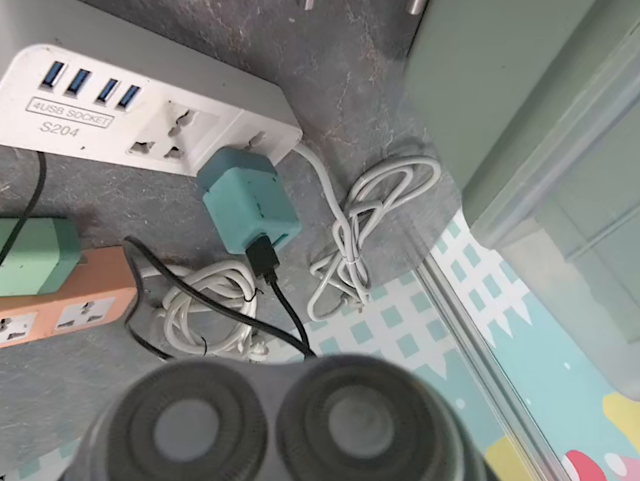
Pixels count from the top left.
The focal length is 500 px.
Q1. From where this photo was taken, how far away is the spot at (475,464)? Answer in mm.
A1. 70 mm

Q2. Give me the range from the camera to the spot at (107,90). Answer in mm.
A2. 182 mm

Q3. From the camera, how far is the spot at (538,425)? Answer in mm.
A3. 832 mm

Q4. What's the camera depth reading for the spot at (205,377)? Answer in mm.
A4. 70 mm

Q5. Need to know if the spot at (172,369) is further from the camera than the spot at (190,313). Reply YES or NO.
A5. NO

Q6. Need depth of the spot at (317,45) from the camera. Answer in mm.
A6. 269 mm

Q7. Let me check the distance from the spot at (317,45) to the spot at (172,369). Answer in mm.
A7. 232 mm

